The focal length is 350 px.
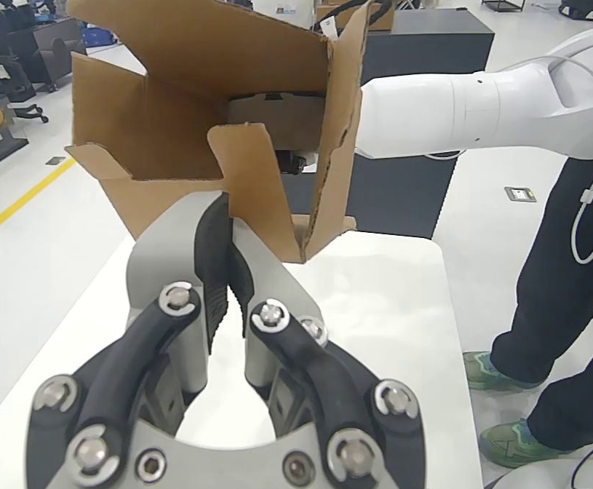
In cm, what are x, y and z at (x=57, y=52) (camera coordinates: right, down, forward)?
(-266.5, -218.5, 333.0)

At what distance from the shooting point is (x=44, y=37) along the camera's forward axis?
3112mm

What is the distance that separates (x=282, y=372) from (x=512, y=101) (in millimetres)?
404

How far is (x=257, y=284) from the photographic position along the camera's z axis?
0.103m

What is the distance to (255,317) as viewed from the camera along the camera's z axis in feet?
0.286

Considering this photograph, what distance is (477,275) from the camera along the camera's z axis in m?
1.560

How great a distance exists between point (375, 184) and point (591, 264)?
0.624 metres

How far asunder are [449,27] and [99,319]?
3.649ft

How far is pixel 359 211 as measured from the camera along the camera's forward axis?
52.56 inches

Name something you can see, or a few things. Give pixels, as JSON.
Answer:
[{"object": "carton", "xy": [207, 54]}]

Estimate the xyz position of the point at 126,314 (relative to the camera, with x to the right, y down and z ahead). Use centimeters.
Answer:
(-27.4, 11.7, 53.1)

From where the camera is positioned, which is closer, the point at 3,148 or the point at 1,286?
the point at 1,286

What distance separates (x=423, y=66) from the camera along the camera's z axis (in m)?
0.983

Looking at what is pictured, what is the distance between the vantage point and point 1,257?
1496mm

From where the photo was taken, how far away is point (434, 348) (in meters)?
0.513

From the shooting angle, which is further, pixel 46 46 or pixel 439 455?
pixel 46 46

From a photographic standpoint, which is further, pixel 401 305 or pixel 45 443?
pixel 401 305

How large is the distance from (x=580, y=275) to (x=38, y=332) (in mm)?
1664
